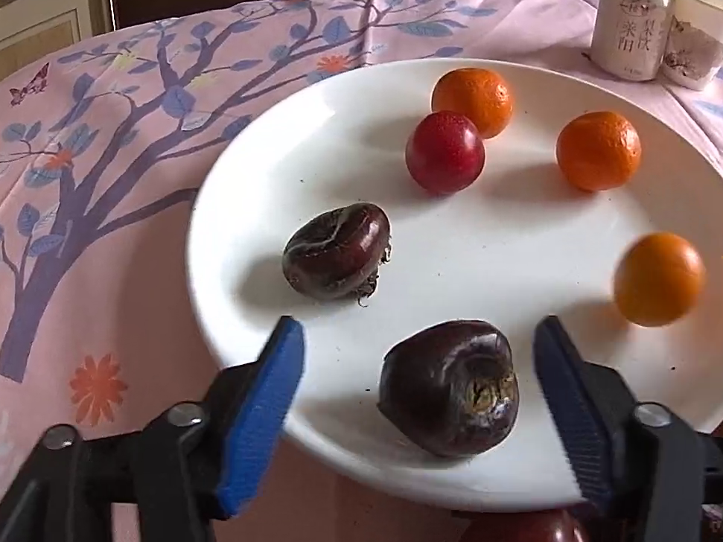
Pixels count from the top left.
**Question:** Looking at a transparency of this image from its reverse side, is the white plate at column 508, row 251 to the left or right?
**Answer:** Left.

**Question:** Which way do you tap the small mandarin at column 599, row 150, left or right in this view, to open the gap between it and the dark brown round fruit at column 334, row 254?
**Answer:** Right.

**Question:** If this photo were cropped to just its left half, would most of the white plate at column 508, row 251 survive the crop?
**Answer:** No.

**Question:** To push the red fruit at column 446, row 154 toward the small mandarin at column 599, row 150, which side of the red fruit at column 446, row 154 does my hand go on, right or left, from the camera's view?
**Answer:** Left.

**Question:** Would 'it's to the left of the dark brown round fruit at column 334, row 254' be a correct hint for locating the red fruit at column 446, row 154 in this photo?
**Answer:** No.

